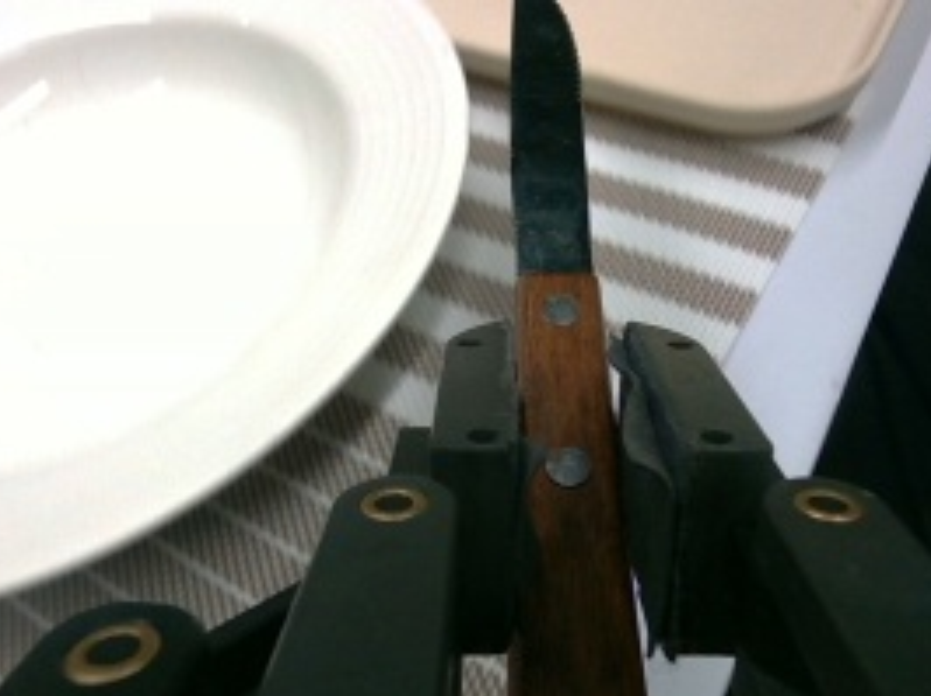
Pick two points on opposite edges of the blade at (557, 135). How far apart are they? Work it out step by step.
True size ~ 1.3 cm
Endpoints: (512, 138), (582, 134)
Apparent size = sqrt((582 - 512)**2 + (138 - 134)**2) = 70 px
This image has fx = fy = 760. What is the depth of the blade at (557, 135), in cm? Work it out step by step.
Distance from the camera = focal length * true size / apparent size = 760 * 1.3 / 70 = 14.1 cm
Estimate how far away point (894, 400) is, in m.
0.172
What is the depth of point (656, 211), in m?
0.200
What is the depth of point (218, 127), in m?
0.223
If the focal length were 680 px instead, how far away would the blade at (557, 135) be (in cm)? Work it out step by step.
Distance from the camera = focal length * true size / apparent size = 680 * 1.3 / 70 = 12.6 cm
